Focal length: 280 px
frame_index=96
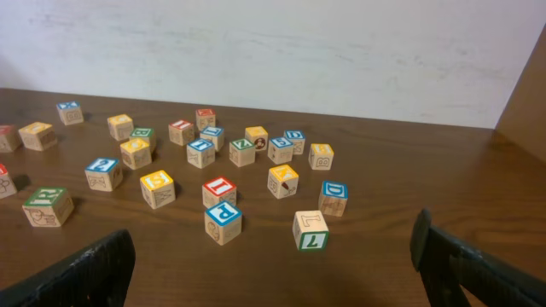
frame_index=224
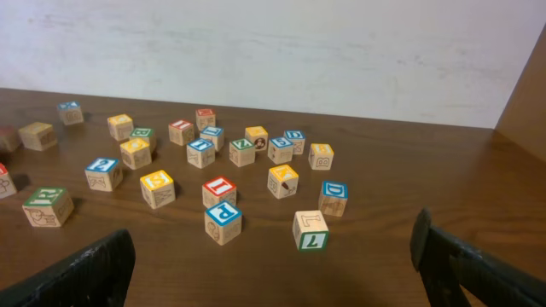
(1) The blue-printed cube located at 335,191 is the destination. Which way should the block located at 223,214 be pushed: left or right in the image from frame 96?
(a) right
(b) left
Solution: (a)
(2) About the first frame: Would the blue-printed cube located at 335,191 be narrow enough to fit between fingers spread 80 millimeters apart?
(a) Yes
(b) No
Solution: (a)
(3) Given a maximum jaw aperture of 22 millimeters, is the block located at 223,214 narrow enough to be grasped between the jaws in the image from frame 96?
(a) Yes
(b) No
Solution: (b)
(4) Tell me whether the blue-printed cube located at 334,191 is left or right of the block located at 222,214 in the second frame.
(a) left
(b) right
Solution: (b)
